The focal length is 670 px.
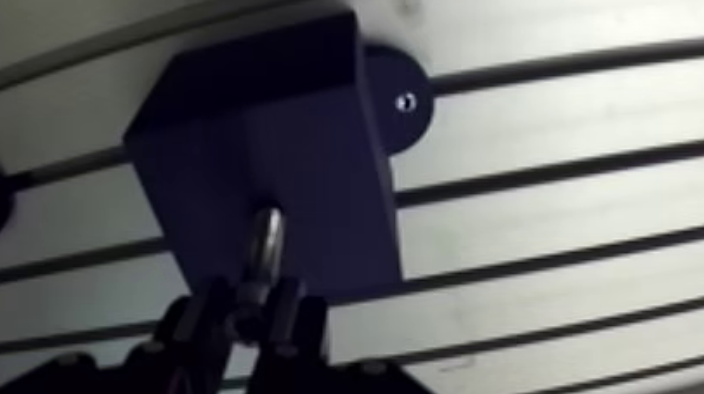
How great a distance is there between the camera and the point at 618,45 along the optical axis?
0.249 m

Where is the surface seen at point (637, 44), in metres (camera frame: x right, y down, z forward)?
(0.115, -0.063, 0.248)

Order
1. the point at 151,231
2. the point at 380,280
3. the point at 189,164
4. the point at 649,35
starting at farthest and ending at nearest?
the point at 151,231
the point at 649,35
the point at 380,280
the point at 189,164

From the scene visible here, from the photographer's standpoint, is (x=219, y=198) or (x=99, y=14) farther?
(x=99, y=14)

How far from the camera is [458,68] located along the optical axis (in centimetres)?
25.7

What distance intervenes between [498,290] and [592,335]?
0.066 metres

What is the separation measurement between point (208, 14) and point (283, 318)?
0.488 ft

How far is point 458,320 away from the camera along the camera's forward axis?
1.088ft

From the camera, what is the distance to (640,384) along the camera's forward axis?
0.363 meters

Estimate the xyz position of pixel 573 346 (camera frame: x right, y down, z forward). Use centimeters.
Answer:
(12.0, 8.0, 34.2)

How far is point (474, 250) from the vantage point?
0.307 metres

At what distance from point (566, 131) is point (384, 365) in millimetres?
177

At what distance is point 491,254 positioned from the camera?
1.010 ft

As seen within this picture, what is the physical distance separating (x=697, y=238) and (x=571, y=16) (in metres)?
0.141

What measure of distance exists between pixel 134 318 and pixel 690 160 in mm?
288

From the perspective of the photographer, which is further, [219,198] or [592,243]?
[592,243]

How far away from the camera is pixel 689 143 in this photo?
11.02 inches

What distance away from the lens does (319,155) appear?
0.656 feet

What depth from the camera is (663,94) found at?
0.261 metres

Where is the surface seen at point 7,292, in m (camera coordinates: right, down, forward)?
(-0.188, 0.050, 0.326)

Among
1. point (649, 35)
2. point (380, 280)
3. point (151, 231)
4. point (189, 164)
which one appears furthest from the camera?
point (151, 231)

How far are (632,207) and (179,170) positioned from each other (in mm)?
206

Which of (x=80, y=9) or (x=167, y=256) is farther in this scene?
(x=167, y=256)
